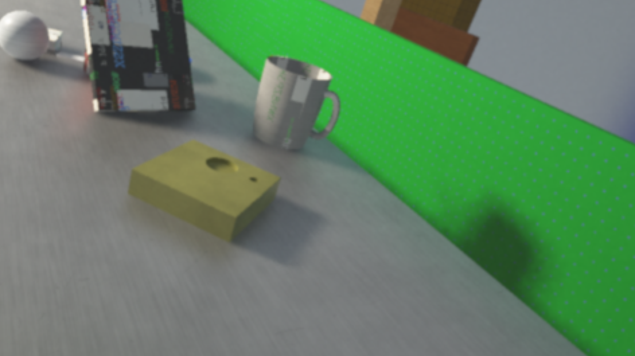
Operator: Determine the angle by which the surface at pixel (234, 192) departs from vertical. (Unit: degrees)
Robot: 90
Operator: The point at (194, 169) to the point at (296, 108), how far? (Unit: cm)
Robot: 21.0
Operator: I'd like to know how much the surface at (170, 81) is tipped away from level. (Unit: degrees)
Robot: 56
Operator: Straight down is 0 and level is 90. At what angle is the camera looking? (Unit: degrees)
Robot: 67
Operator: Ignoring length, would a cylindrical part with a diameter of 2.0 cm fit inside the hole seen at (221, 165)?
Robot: Yes
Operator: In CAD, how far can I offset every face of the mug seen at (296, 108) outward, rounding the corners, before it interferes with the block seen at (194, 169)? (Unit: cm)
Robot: 13.6
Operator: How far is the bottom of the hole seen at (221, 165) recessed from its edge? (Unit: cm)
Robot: 0.6
